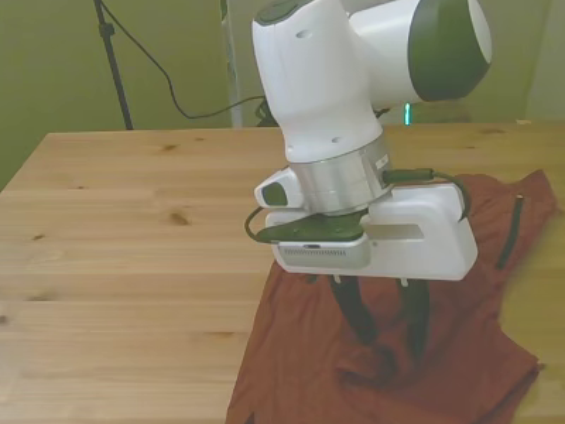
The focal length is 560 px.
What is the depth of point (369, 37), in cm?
48.8
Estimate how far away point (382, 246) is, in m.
0.485
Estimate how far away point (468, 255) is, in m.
0.456
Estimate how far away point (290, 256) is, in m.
0.559
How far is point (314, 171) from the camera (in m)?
0.459
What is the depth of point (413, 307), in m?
0.503
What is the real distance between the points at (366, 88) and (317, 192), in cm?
9.5
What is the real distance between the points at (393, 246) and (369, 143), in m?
0.091
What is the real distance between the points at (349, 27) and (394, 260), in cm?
20.1
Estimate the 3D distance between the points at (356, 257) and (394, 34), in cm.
20.0
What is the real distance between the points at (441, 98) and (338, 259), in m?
0.174
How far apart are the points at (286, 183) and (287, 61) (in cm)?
11.4
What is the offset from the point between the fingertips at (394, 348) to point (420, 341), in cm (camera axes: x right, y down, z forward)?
1.6, -1.9, -3.9
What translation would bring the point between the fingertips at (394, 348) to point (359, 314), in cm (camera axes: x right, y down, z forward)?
-3.5, -3.3, 0.4
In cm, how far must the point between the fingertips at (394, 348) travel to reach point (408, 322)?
5.5
